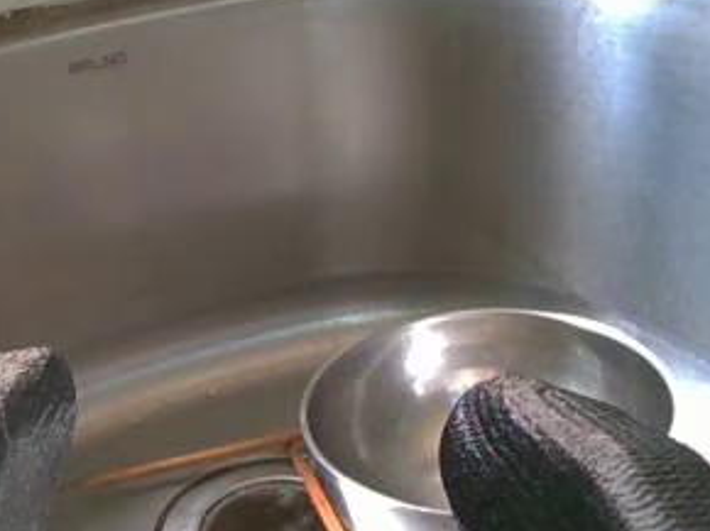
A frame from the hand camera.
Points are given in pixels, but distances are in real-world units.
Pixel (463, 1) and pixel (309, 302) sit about 174 mm from each other.
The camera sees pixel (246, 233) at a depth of 525 mm.
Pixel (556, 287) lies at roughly 520 mm from the camera.
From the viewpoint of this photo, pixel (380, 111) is 512 mm away.
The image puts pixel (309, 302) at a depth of 547 mm.
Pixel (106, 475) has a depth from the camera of 467 mm.
